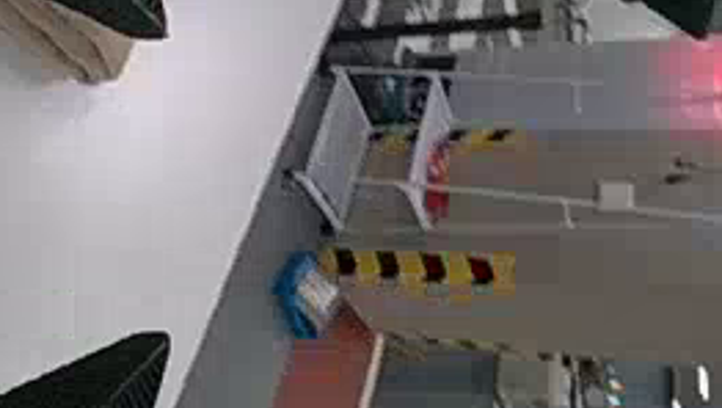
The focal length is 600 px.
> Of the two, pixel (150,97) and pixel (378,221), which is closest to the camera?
pixel (150,97)
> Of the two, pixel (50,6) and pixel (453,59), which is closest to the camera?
pixel (50,6)
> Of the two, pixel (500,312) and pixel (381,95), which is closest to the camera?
pixel (500,312)
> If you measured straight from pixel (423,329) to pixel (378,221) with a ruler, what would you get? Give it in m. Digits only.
0.67
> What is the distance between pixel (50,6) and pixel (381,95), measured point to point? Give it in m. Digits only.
2.61
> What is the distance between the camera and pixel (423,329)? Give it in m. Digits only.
2.85
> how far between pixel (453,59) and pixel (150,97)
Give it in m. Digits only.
2.57
